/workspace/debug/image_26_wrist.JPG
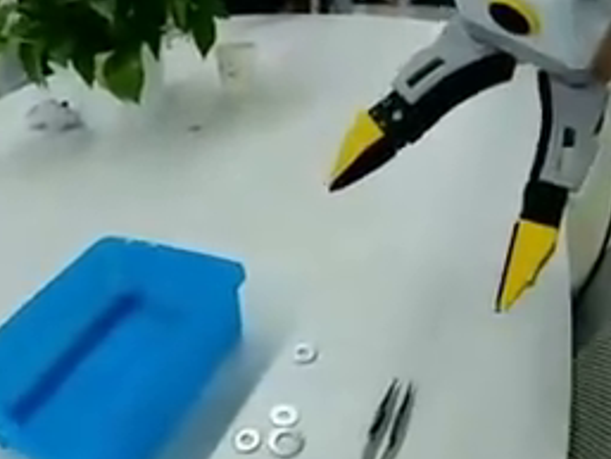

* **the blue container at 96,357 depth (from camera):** 311 millimeters.
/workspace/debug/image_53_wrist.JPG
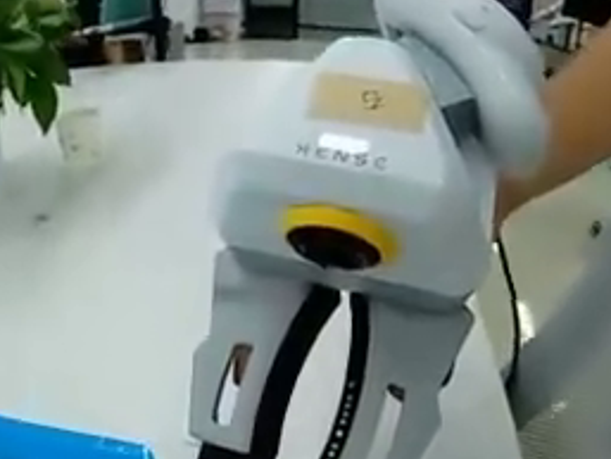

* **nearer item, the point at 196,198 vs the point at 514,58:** The point at 514,58.
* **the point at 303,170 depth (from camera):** 104 millimeters.
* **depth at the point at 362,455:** 137 millimeters.
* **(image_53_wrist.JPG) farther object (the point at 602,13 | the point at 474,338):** The point at 602,13.
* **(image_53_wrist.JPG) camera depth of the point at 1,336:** 358 millimeters.
